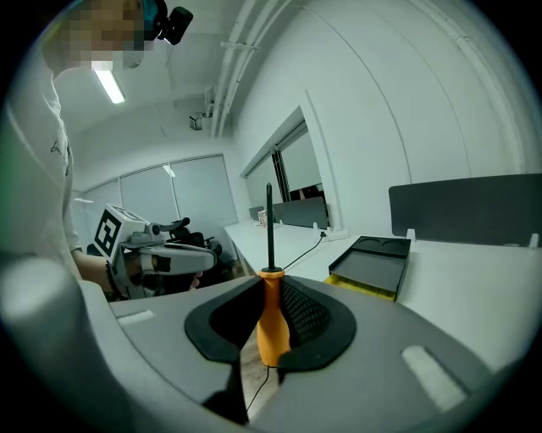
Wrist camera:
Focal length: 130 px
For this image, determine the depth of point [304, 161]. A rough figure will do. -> 128 cm
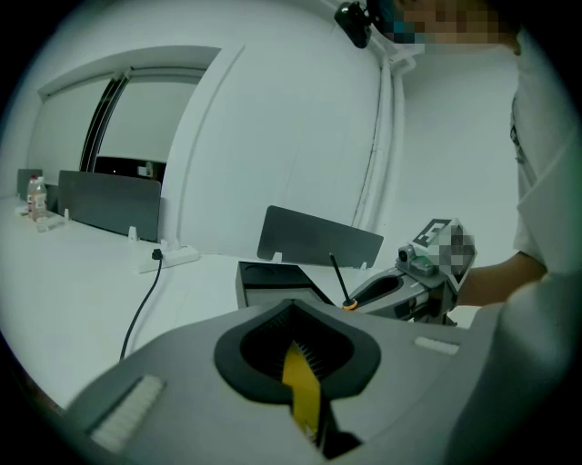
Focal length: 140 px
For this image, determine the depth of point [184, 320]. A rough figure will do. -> 21 cm
